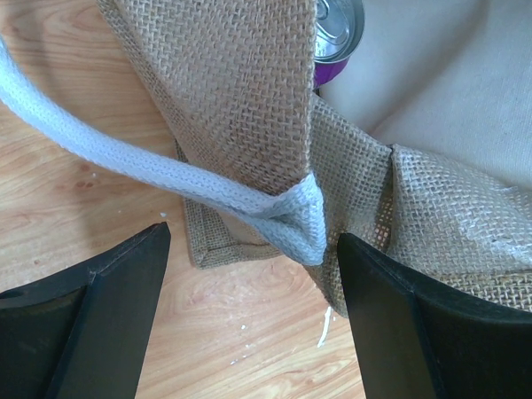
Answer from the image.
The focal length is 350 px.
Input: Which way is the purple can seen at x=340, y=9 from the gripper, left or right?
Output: right
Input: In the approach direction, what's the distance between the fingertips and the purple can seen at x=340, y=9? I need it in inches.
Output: approx. 3.7 in
